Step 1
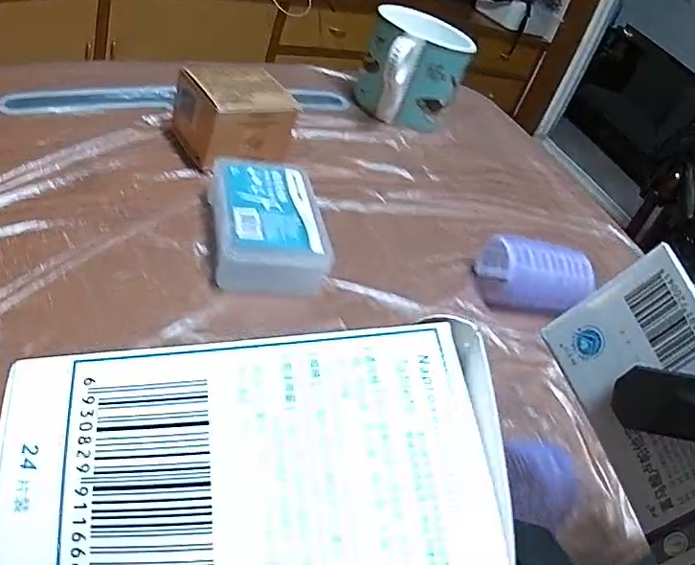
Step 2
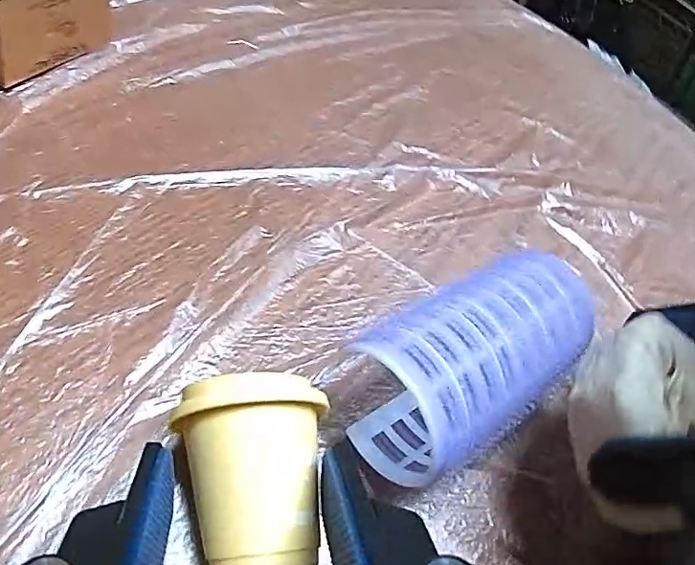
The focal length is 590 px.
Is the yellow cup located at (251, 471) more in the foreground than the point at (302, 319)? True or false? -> true
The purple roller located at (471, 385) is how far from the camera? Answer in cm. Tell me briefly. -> Its depth is about 12.7 centimetres.
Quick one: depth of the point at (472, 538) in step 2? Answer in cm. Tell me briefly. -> It's 14.3 centimetres away.
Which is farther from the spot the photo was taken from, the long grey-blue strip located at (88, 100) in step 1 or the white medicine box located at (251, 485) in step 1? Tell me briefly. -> The long grey-blue strip lies farther out.
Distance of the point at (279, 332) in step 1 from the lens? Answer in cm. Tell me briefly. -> Roughly 26.7 centimetres from the viewpoint.
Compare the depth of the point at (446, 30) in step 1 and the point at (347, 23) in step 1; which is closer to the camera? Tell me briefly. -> Pretty sure it's the point at (446, 30) in step 1.
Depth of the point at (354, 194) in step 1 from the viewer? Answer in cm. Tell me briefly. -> Approximately 37.1 centimetres.
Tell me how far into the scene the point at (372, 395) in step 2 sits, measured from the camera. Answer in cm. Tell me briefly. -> Approximately 16.2 centimetres.
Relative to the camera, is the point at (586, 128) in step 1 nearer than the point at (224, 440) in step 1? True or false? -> false
